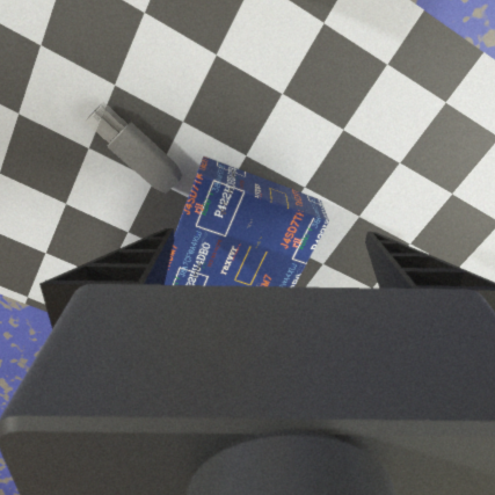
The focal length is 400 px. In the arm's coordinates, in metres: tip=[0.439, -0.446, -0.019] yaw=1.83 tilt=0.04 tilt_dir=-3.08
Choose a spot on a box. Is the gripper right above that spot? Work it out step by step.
Box: at (244, 231)
Where the gripper would land: (269, 222)
Error right in the picture ≈ -0.012 m
Error up in the picture ≈ -0.005 m
Picture right, in the arm's axes = (cos(yaw), sin(yaw)) = (cos(1.83), sin(1.83)) = (-0.256, 0.967)
Picture up, in the arm's axes = (-sin(yaw), cos(yaw)) = (-0.967, -0.256)
Move = error right * picture right + error up * picture up = -0.012 * (-0.256, 0.967) + (-0.005) * (-0.967, -0.256) = (0.008, -0.010) m
Goal = tip + move = (0.439, -0.446) + (0.008, -0.010) = (0.447, -0.456) m
Distance to move = sqrt(0.008^2 + (-0.010)^2) = 0.013 m
Lined up (within 0.02 m)? 0.013 < 0.02, so yes
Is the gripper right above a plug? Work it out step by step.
Plug: at (135, 148)
Where the gripper would land: (269, 222)
Error right in the picture ≈ -0.065 m
Error up in the picture ≈ 0.032 m
Picture right, in the arm's axes = (cos(yaw), sin(yaw)) = (cos(1.83), sin(1.83)) = (-0.256, 0.967)
Picture up, in the arm's axes = (-sin(yaw), cos(yaw)) = (-0.967, -0.256)
Move = error right * picture right + error up * picture up = -0.065 * (-0.256, 0.967) + 0.032 * (-0.967, -0.256) = (-0.014, -0.071) m
Goal = tip + move = (0.439, -0.446) + (-0.014, -0.071) = (0.425, -0.517) m
Distance to move = sqrt((-0.014)^2 + (-0.071)^2) = 0.072 m
Lined up (within 0.02 m)? 0.072 >= 0.02, so no
